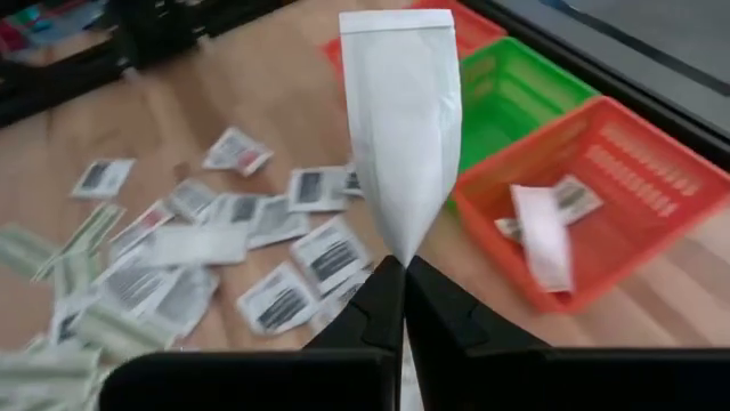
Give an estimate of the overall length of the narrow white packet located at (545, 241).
It's 3.3 inches long.
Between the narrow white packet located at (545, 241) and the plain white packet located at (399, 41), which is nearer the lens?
The plain white packet is nearer the lens.
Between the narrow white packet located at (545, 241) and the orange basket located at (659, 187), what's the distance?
About 3.9 inches.
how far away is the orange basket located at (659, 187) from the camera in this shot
Around 10.8 inches.
